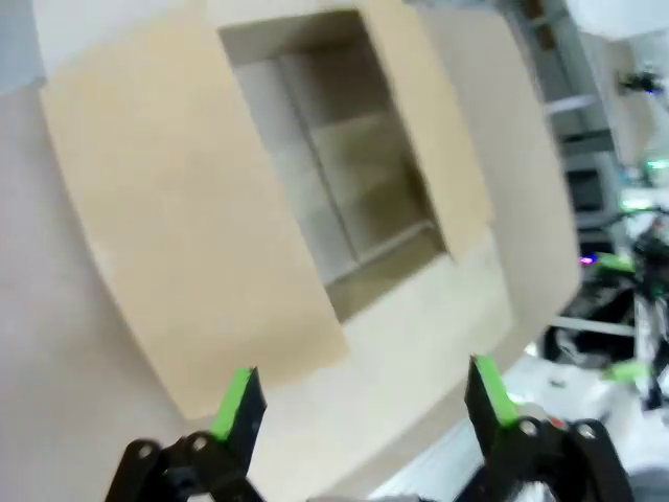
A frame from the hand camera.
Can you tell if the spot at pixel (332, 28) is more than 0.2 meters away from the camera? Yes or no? yes
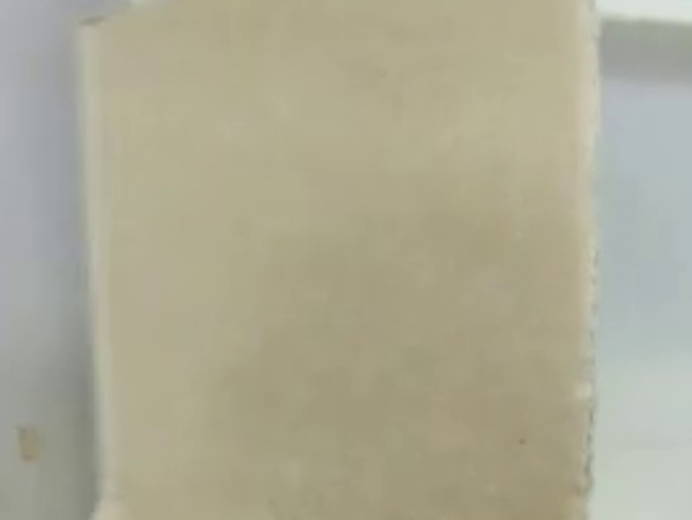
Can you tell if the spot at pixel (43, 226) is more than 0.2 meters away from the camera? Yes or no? yes
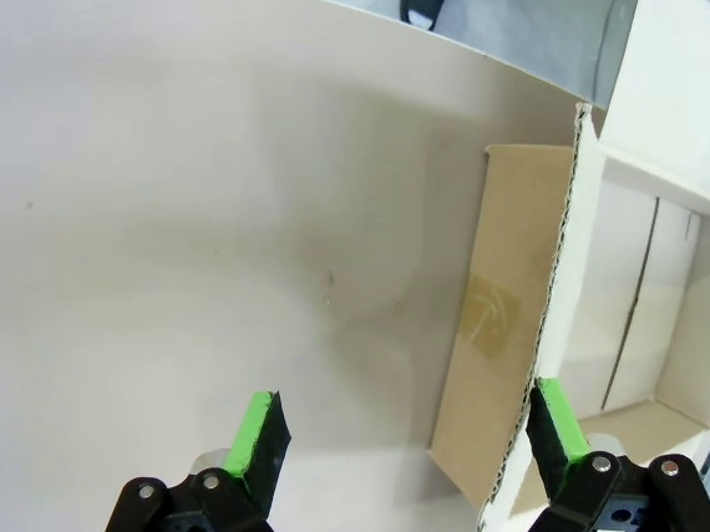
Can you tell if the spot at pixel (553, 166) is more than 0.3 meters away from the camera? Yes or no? no
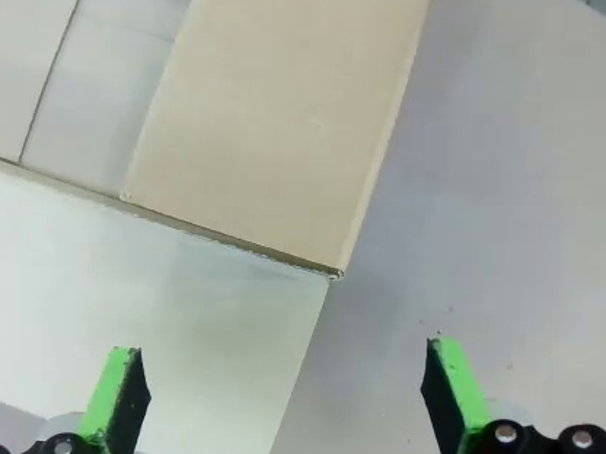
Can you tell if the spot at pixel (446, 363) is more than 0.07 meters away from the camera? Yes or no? yes
